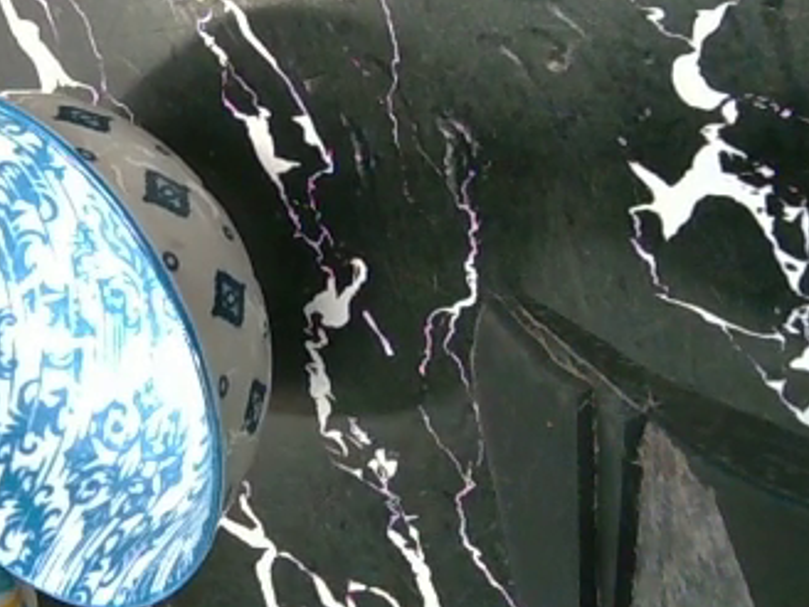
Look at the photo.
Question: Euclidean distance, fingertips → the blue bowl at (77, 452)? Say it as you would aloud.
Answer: four inches

